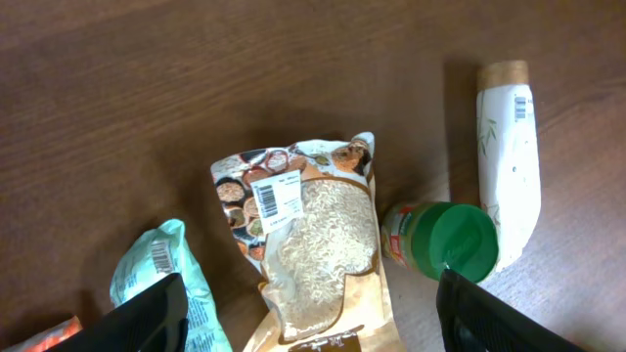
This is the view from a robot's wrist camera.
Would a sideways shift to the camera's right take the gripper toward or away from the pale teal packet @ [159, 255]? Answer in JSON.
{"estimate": "away from"}
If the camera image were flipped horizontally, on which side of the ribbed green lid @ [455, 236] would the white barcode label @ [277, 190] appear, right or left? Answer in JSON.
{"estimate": "right"}
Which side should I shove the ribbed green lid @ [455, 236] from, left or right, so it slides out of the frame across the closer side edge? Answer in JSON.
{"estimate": "left"}
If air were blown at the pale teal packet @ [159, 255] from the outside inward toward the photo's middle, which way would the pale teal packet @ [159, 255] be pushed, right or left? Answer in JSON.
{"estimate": "right"}
